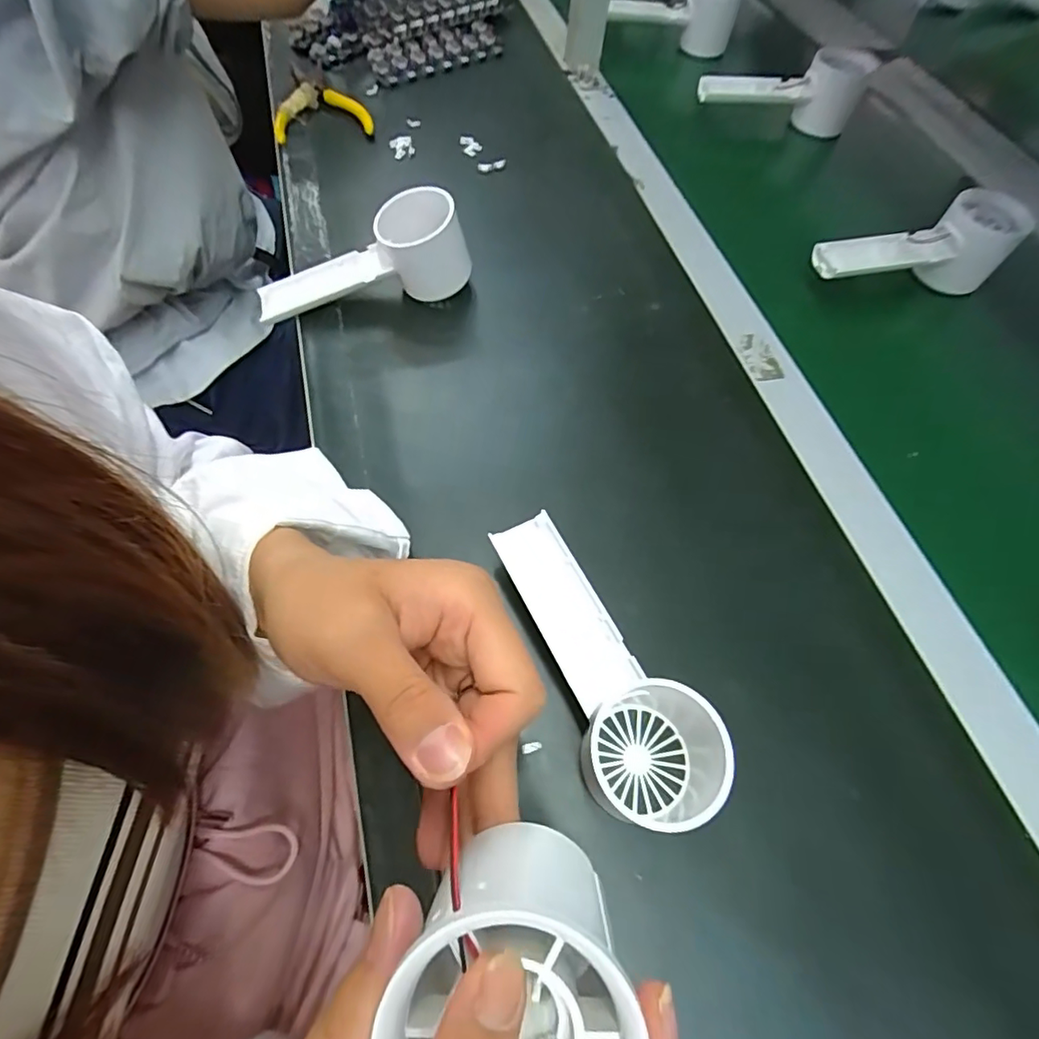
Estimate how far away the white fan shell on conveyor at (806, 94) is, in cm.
51.7
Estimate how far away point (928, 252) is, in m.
0.388
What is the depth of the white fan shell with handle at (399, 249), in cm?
39.5
